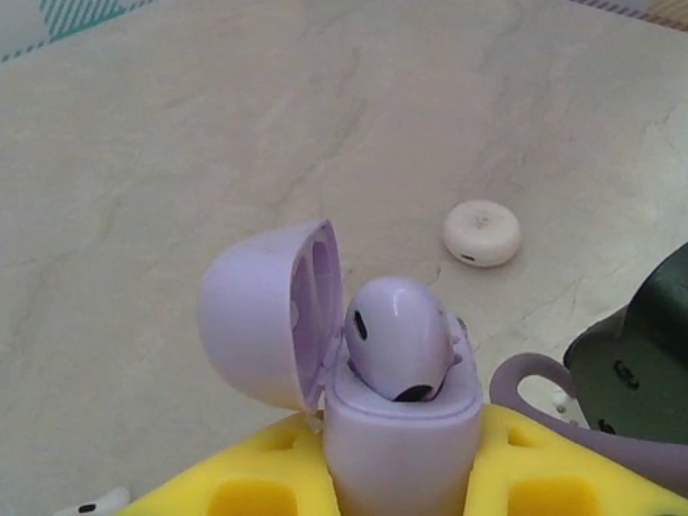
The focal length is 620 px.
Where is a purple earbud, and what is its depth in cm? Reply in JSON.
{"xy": [402, 340], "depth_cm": 7.3}
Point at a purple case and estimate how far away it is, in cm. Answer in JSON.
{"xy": [399, 476], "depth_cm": 6.8}
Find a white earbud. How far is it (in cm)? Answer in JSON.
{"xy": [93, 507], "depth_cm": 26.4}
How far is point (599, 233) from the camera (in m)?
0.410
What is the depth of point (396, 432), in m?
0.067
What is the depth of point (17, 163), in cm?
45.3
